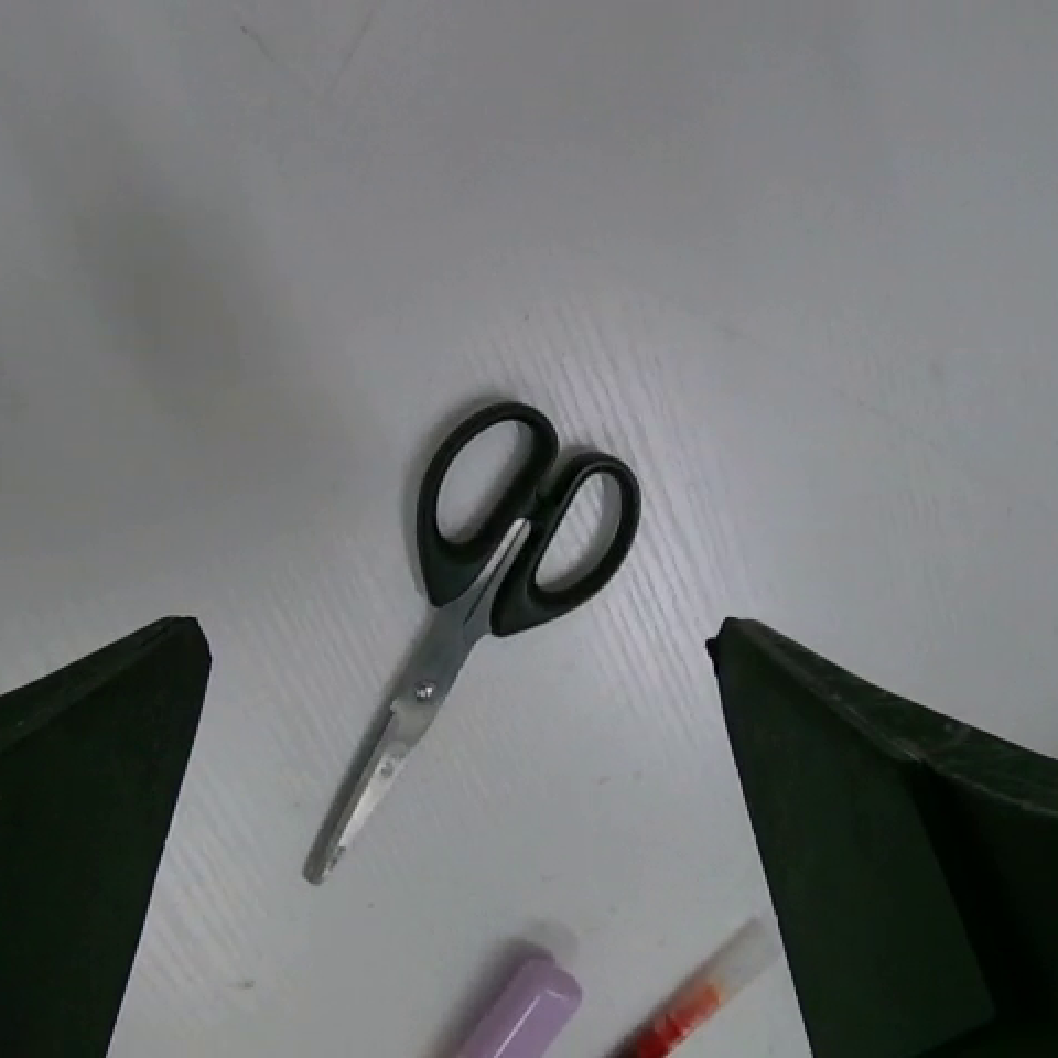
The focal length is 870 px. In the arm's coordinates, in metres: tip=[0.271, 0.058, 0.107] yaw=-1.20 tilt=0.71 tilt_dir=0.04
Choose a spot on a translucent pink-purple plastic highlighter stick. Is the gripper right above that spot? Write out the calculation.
Translucent pink-purple plastic highlighter stick: pixel (527, 1015)
Spot straight below the gripper: (378, 524)
Gap right in the picture: about 0.041 m
Gap up in the picture: about -0.165 m
Picture right, in the arm's axes = (cos(yaw), sin(yaw)) = (cos(-1.20), sin(-1.20)) = (0.362, -0.932)
Picture up, in the arm's axes = (-sin(yaw), cos(yaw)) = (0.932, 0.362)
Move = gap right * picture right + gap up * picture up = 0.041 * (0.362, -0.932) + (-0.165) * (0.932, 0.362) = (-0.139, -0.098) m
Target = tip + move = (0.271, 0.058) + (-0.139, -0.098) = (0.132, -0.040) m
Length of the move = sqrt((-0.139)^2 + (-0.098)^2) = 0.170 m
Lined up (within 0.02 m)? 0.170 >= 0.02, so no
